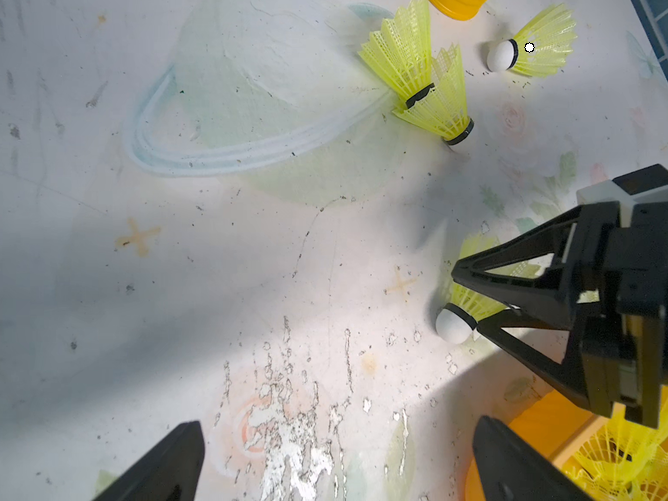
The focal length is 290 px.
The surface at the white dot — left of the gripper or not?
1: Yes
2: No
2
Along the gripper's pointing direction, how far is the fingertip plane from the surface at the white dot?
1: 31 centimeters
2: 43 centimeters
1
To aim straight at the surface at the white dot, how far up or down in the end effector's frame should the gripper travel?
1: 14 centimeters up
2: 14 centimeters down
1
